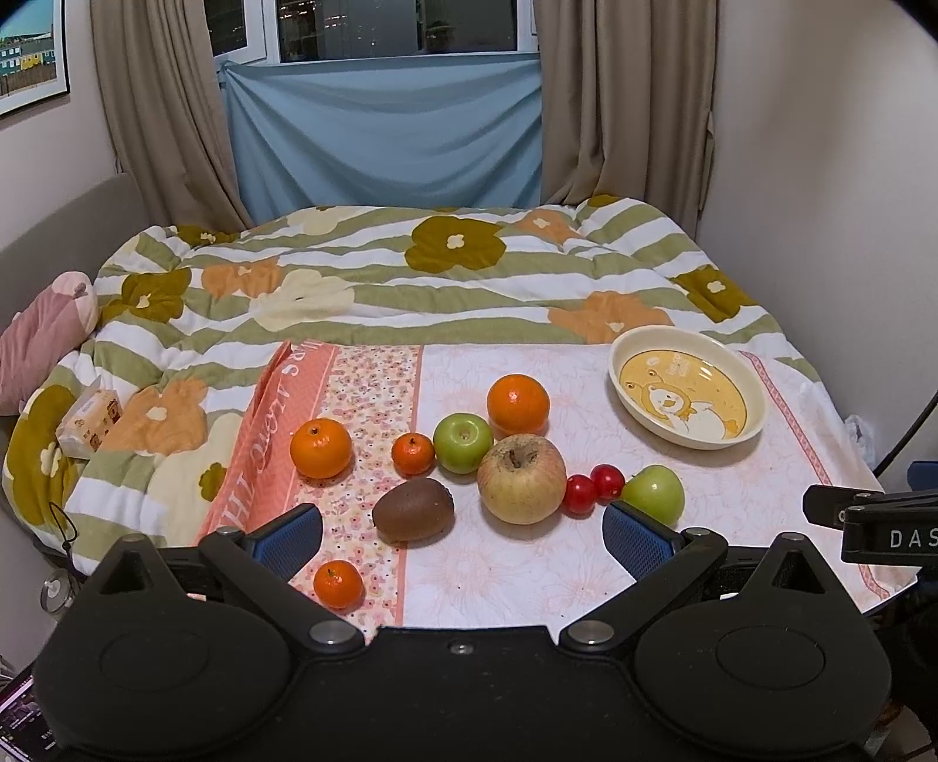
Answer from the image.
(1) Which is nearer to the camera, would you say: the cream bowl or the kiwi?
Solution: The kiwi
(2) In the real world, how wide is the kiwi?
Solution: About 1.9 inches
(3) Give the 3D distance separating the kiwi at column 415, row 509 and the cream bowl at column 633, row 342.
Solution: About 13.4 inches
